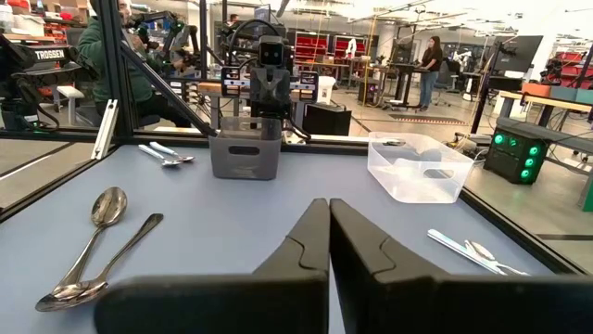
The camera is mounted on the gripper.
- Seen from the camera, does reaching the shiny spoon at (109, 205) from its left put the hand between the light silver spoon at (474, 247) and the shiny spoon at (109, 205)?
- no
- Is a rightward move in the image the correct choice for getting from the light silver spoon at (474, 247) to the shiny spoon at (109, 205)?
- no
